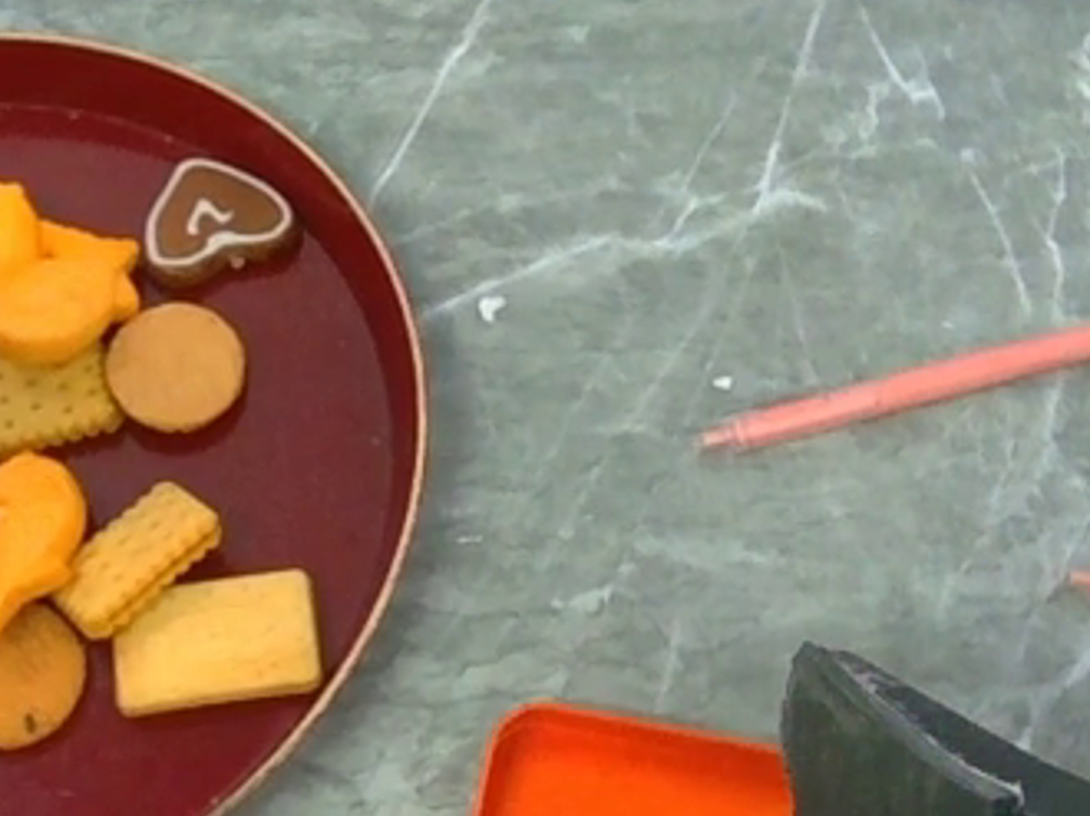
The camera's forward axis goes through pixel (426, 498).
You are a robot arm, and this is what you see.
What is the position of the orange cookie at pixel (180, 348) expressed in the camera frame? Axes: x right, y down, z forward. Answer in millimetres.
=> (-74, -45, 434)
